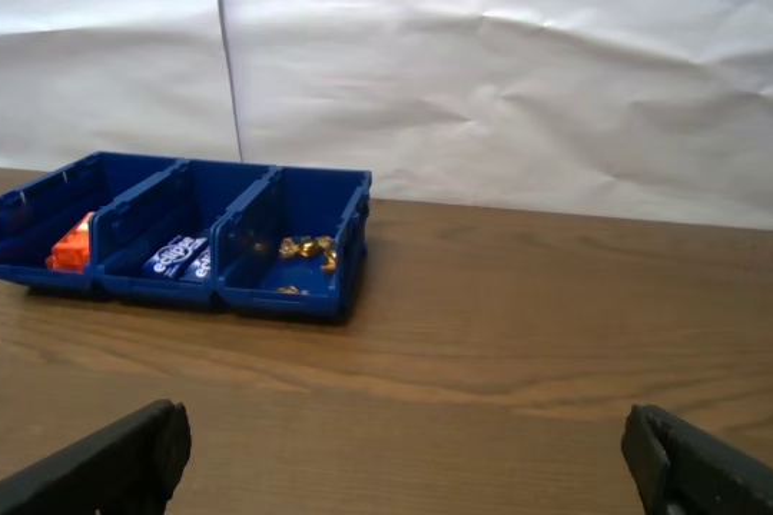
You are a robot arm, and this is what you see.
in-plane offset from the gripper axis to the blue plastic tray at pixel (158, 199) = 0.241 m left, then 0.080 m down
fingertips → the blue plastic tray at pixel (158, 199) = 0.417 m
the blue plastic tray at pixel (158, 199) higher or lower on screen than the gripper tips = higher
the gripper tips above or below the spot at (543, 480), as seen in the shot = above
